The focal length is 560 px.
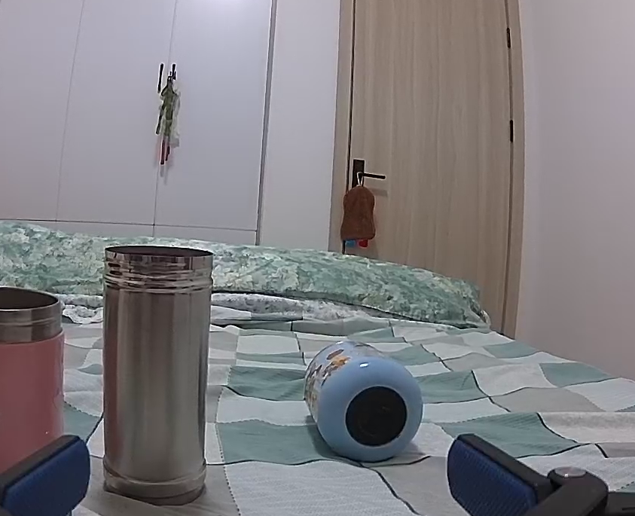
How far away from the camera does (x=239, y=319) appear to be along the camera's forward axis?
1.062 metres

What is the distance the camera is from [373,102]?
2442 mm

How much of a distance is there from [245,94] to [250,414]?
204.3 centimetres

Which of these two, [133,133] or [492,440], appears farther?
[133,133]

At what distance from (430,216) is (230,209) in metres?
0.880

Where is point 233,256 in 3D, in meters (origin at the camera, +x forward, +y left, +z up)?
(1.204, 0.179, 0.004)

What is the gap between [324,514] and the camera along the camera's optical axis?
291 mm

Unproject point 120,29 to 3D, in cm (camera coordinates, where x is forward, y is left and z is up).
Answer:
(224.1, 84.4, 102.4)

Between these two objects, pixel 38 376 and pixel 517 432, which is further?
pixel 517 432

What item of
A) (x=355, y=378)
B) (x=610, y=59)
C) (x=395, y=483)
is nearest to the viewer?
(x=395, y=483)

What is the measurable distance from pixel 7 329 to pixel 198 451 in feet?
0.431

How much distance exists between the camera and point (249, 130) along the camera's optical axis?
2.341 metres

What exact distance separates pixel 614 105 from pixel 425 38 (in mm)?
946

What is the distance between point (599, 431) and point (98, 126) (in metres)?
2.248

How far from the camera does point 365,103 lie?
2434 millimetres

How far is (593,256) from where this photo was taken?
2076mm

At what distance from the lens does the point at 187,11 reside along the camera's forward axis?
229.4 centimetres

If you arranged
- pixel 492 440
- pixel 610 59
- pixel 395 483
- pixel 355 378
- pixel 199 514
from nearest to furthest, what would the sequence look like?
pixel 199 514, pixel 395 483, pixel 355 378, pixel 492 440, pixel 610 59

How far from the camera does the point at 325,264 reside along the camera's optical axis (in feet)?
4.064

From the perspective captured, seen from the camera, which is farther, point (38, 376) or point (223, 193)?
point (223, 193)

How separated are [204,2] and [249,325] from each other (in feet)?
5.973

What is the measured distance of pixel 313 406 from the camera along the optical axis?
42.0 cm

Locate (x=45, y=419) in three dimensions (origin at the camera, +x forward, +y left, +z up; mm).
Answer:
(296, 160, -94)
